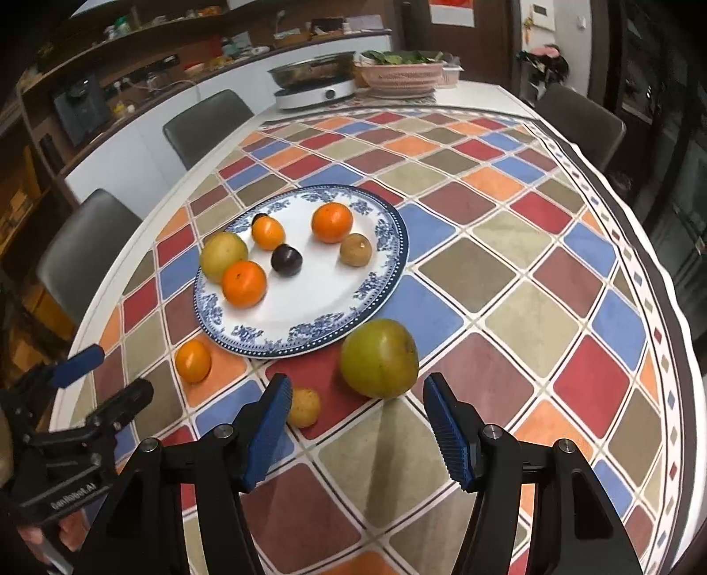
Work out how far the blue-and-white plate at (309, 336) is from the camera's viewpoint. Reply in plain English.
From the viewpoint of this photo, the blue-and-white plate at (309, 336) is 19.5 cm away.
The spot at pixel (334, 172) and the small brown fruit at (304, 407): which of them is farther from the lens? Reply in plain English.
In terms of distance to the camera, between the spot at pixel (334, 172) and the small brown fruit at (304, 407) the larger belongs to the spot at pixel (334, 172).
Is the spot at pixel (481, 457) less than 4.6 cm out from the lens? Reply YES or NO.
NO
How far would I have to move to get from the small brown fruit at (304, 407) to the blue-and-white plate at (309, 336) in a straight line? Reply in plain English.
The vector from the small brown fruit at (304, 407) to the blue-and-white plate at (309, 336) has a length of 5.5 cm.
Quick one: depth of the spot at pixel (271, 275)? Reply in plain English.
The spot at pixel (271, 275) sits 24.9 cm from the camera.
